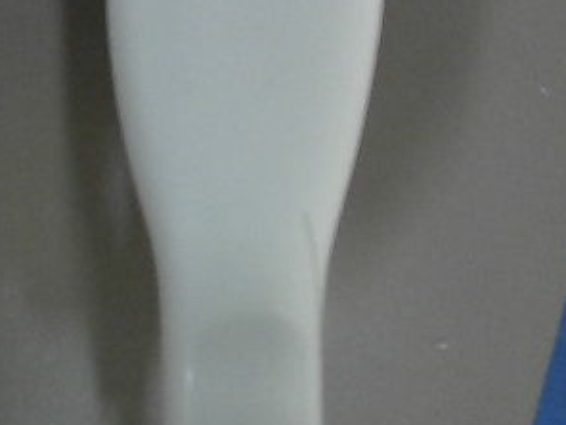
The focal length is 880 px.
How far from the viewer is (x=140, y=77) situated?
0.445 ft

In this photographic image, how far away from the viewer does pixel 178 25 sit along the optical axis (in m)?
0.13

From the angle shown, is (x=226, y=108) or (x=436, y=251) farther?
(x=436, y=251)

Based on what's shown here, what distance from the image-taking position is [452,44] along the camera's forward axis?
188 millimetres

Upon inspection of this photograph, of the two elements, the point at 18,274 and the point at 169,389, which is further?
the point at 18,274

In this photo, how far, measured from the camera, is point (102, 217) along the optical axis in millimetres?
182

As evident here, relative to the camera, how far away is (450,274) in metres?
0.21

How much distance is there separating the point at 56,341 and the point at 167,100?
0.254 feet

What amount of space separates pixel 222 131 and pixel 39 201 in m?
0.06

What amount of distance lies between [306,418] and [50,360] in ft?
0.22

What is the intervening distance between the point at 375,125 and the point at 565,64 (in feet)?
0.14

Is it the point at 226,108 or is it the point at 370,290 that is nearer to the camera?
the point at 226,108

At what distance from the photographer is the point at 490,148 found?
198mm

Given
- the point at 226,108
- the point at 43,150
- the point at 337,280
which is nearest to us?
the point at 226,108

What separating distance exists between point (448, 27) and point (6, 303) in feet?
0.36

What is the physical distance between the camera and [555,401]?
226 millimetres

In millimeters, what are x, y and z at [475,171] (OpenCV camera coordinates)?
(41, -9, 200)

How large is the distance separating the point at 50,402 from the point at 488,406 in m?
0.10

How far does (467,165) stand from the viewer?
19.9 centimetres

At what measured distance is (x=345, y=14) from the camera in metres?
0.14

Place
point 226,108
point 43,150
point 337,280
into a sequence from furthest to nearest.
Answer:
1. point 337,280
2. point 43,150
3. point 226,108

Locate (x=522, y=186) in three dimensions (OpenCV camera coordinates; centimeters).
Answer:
(5.2, -0.6, 20.4)

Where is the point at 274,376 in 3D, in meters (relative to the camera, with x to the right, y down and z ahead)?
(-0.002, 0.026, 0.145)
